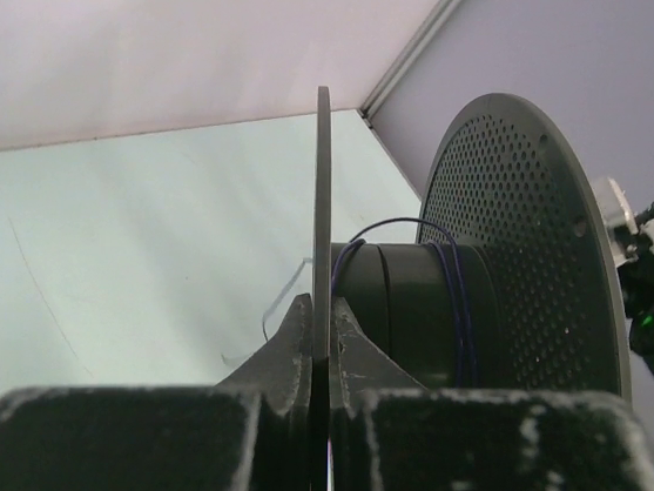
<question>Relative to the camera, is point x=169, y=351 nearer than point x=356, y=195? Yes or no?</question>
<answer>Yes.</answer>
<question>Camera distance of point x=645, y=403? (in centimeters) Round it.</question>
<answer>82</answer>
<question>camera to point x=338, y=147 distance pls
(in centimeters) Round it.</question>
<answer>89</answer>
